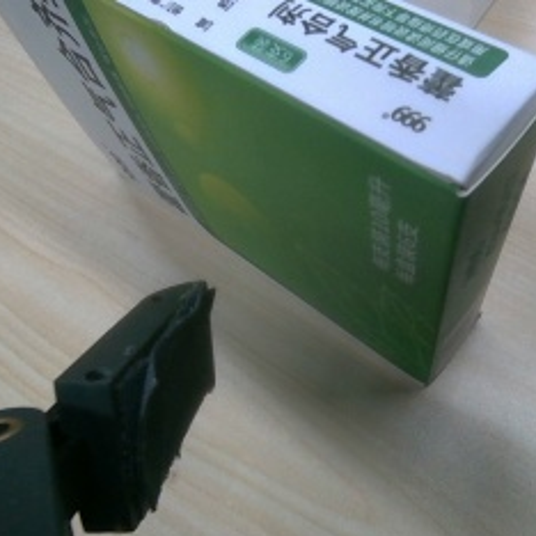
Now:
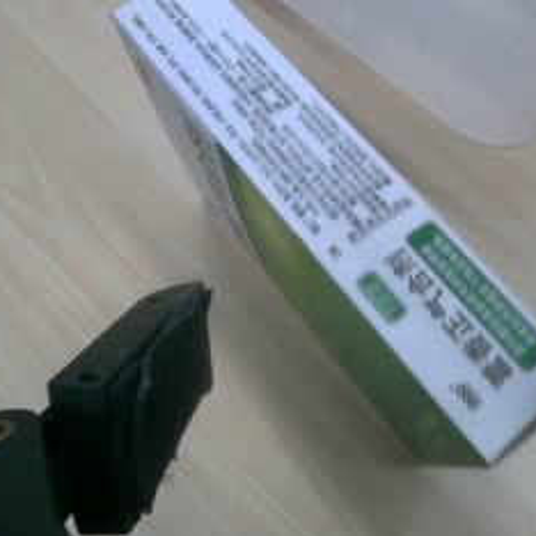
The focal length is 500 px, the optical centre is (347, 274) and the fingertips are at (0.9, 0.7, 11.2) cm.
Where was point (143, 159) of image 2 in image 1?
[46, 151]
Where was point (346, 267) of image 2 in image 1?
[220, 34]
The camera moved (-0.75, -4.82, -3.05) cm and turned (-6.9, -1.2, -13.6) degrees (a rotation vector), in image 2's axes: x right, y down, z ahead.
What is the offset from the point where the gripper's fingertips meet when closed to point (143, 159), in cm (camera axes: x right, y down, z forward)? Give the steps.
Same point in image 1: (46, 151)
Lens distortion: small
Corrected for the turn = (46, 151) rotated by (6.9, 1.2, 13.6) degrees = (92, 18)
Parallax in y = 18 - 159 = -141 px
Pixels from centre = 18 - 274 = -256 px
Depth = (focal length * move down - pixels from centre * move ahead) / parallax = (500 * (-4.82) - (-256) * (-3.05)) / (-141) = (-2410 - 780.8) / (-141) = -3190.8 / (-141) = 22.6 cm
Right of the camera = (x - centre x) * depth / focal length = (143 - 347) * 22.6 / 500 = -9.2 cm
Down from the camera = (y - centre y) * depth / focal length = (159 - 274) * 22.6 / 500 = -5.2 cm
From the fingertips = (right, down, depth) - fingertips = (-9.2, -5.2, 22.6) - (0.9, 0.7, 11.2) = (-10.1, -5.9, 11.4) cm
Between the fingers? no
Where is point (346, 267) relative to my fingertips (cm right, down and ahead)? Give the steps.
Same point in image 1: (220, 34)
Lens distortion: small
Corrected for the turn = (220, 34) rotated by (6.9, 1.2, 13.6) degrees = (294, -68)
Parallax in y = -68 - 267 = -335 px
Pixels from centre = -68 - 274 = -342 px
Depth = (focal length * move down - pixels from centre * move ahead) / parallax = (500 * (-4.82) - (-342) * (-3.05)) / (-335) = (-2410 - 1043.1) / (-335) = -3453.1 / (-335) = 10.3 cm
Right of the camera = (x - centre x) * depth / focal length = (346 - 347) * 10.3 / 500 = 0.0 cm
Down from the camera = (y - centre y) * depth / focal length = (267 - 274) * 10.3 / 500 = -0.1 cm
From the fingertips = (right, down, depth) - fingertips = (0.0, -0.1, 10.3) - (0.9, 0.7, 11.2) = (-0.9, -0.8, -0.9) cm
Between the fingers? maybe
